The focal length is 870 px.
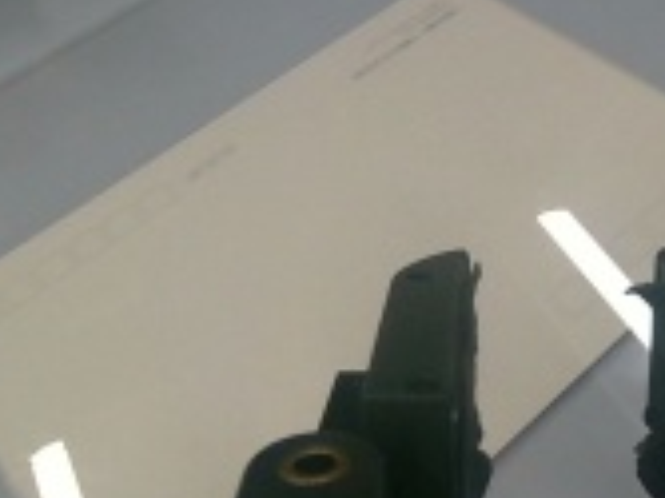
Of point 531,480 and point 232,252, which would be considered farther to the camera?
point 232,252

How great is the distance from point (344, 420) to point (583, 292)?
0.404 ft

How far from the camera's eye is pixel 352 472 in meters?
0.070

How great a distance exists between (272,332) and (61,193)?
83 millimetres

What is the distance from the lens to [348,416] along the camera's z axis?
84 mm

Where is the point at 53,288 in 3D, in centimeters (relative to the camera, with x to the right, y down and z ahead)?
(-6.8, 1.0, 23.2)

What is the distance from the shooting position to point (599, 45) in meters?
0.245

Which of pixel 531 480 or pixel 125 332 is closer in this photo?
pixel 531 480

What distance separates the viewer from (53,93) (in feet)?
0.931

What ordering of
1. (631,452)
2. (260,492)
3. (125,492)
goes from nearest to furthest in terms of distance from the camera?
1. (260,492)
2. (631,452)
3. (125,492)

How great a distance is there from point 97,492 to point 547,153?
13.4 centimetres

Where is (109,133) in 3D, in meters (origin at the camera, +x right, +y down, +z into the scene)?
(-0.062, -0.033, 0.266)

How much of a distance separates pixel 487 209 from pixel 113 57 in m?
0.139

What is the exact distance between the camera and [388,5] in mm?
277

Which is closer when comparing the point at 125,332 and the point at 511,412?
the point at 511,412

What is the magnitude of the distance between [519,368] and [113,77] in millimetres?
164

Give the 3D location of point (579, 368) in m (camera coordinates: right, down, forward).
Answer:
(0.054, 0.026, 0.182)

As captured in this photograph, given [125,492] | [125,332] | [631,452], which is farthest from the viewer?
[125,332]

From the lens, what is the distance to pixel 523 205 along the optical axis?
8.41 inches

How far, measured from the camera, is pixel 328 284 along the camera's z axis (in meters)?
0.212

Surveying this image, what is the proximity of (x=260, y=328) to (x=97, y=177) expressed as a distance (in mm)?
77

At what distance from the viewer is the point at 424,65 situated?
0.256 meters

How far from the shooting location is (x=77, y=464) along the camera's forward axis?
7.79 inches
